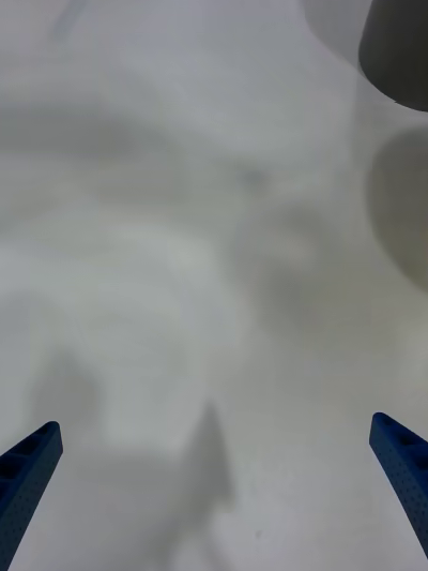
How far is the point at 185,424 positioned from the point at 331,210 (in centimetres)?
24.9

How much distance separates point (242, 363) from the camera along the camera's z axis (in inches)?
13.31

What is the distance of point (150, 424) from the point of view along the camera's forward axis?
1.012ft

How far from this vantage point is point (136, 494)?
0.287 m

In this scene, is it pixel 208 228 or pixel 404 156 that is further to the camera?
pixel 404 156

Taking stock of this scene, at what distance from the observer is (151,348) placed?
335 mm

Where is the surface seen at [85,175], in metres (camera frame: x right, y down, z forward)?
(-0.120, -0.103, 0.399)

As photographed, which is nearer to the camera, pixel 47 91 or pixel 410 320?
pixel 410 320

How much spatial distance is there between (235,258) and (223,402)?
129 millimetres

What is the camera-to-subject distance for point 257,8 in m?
0.541

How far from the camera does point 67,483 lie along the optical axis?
28.6cm

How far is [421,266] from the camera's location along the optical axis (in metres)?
0.406

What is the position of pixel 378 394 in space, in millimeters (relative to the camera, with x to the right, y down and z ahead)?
(137, 91, 344)

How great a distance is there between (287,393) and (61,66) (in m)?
0.407

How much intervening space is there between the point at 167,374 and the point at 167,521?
0.104m

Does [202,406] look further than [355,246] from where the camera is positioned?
No

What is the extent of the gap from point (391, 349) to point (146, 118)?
32.7cm

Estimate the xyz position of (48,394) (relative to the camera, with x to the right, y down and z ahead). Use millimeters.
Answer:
(-125, 82, 312)

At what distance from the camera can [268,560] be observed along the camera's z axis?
0.923 ft

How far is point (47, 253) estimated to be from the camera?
1.186 ft

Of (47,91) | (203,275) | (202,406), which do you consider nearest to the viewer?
(202,406)

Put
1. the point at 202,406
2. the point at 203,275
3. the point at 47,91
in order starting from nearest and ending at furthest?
the point at 202,406
the point at 203,275
the point at 47,91

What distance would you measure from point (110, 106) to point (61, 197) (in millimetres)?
121
